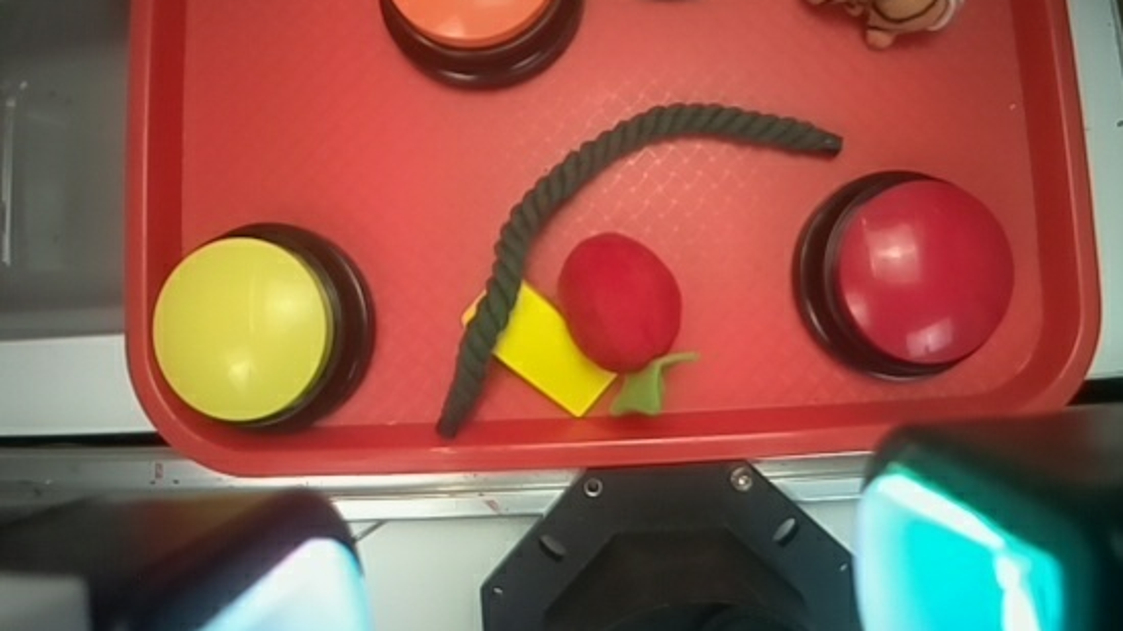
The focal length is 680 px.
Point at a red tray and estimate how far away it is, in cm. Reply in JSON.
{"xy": [278, 107], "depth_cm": 28.6}
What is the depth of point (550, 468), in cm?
27.1
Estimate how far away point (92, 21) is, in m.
0.300
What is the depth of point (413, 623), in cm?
28.4
